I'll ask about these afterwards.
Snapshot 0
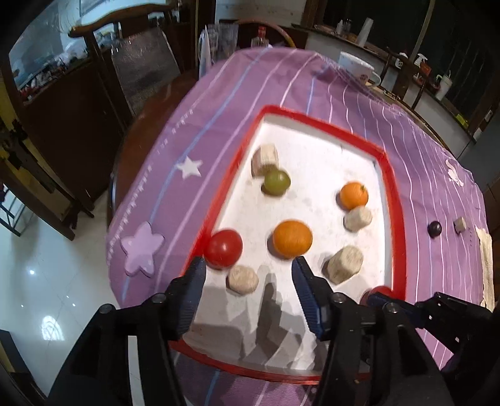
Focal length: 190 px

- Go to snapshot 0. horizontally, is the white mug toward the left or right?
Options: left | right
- right
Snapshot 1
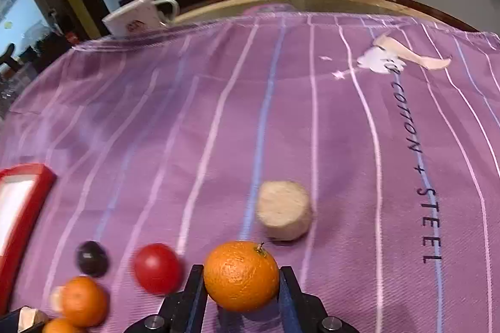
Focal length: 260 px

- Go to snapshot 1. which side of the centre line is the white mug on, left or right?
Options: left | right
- left
